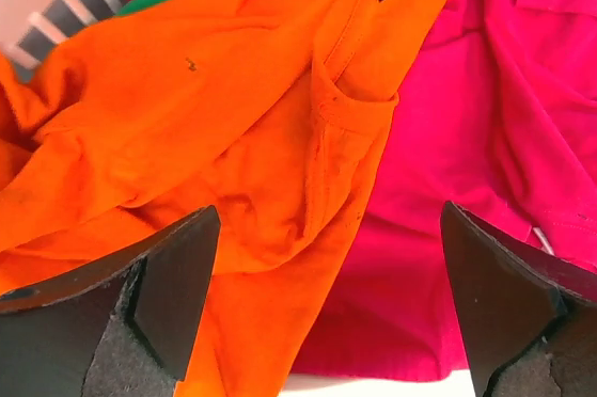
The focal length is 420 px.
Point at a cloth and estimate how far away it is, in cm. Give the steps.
Position in the image: (148, 121)
Edge pixels: (58, 47), (374, 178)
Apparent span = sqrt((374 - 58)**2 + (178 - 47)**2) = 342 px
Physical span ~ 20.1 cm
Depth = focal length * physical span / apparent span = 420 * 20.1 / 342 = 24.7 cm
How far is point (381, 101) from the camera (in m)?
0.216
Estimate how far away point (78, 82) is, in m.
0.250
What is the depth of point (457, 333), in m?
0.239
